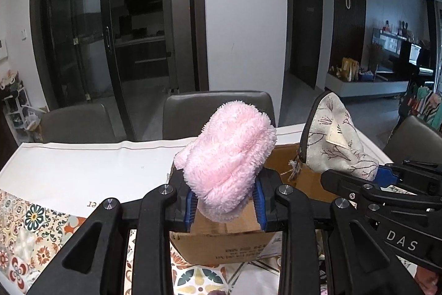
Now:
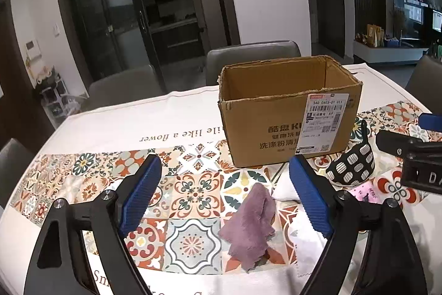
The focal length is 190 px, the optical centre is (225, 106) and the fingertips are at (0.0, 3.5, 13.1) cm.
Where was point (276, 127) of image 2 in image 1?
[235, 249]
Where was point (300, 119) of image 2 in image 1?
[264, 243]
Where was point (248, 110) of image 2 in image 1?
[201, 242]
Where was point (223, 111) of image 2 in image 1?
[172, 239]
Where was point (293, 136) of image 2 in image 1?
[255, 251]
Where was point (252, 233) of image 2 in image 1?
out of view
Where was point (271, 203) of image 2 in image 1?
out of view
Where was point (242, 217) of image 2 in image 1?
out of view
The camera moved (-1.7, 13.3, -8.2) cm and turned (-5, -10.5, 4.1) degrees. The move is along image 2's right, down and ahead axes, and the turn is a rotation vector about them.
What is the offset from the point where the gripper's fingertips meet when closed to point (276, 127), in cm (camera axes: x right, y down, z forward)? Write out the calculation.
In image 1: (235, 249)
Lens distortion: too large to triangulate
Depth by eye ≈ 28.6 cm
Right of the camera ≈ 8.0 cm
Down from the camera ≈ 3.4 cm
From the fingertips = (right, down, depth) - fingertips = (8.0, 3.4, 28.6) - (0.0, 3.5, 13.1) = (8.0, -0.1, 15.5) cm
Between the fingers? no
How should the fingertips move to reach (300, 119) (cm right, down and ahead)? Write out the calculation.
In image 1: (264, 243)
Lens distortion: too large to triangulate
Depth by eye ≈ 27.6 cm
Right of the camera ≈ 11.6 cm
Down from the camera ≈ 2.1 cm
From the fingertips = (right, down, depth) - fingertips = (11.6, 2.1, 27.6) - (0.0, 3.5, 13.1) = (11.6, -1.4, 14.5) cm
Between the fingers? no
